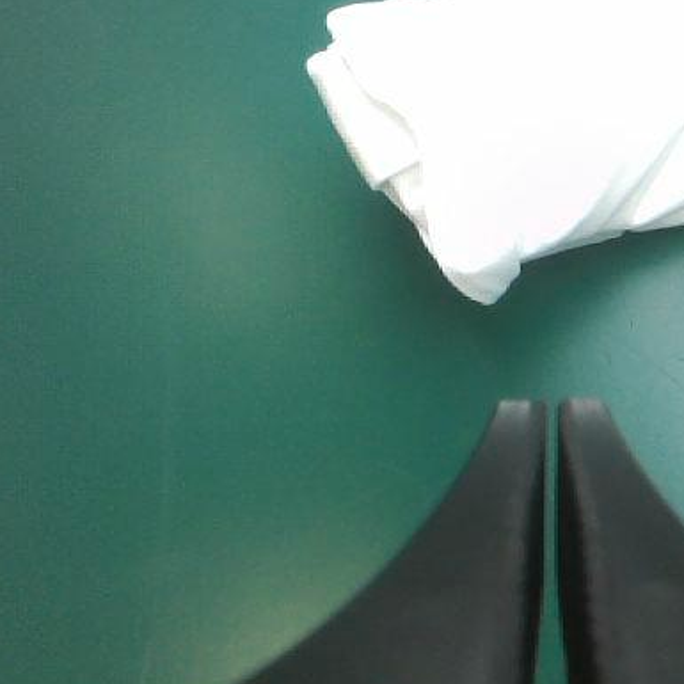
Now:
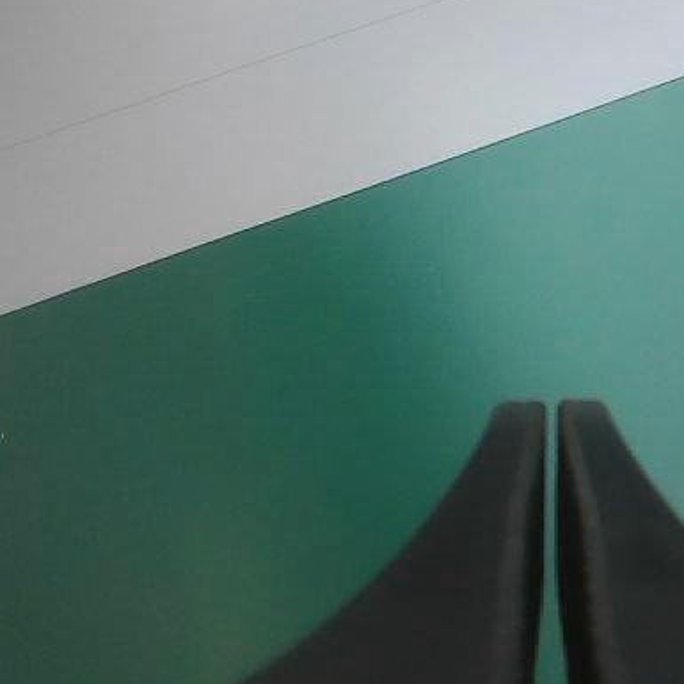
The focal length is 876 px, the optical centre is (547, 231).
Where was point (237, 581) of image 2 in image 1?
[209, 121]
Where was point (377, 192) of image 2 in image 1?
out of view
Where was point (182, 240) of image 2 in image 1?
out of view
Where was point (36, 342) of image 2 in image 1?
out of view
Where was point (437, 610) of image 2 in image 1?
on the gripper
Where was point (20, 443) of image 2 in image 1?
out of view
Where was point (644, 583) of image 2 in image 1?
on the gripper
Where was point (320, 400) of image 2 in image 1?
out of view
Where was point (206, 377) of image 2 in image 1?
out of view
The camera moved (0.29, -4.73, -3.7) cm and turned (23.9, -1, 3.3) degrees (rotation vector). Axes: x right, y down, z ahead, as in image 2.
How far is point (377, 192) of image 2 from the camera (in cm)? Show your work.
Match in image 1: out of view, so can't triangulate
Estimated depth ≈ 70.6 cm
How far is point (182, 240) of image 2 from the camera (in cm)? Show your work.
Match in image 1: out of view, so can't triangulate
Estimated depth ≈ 71.2 cm
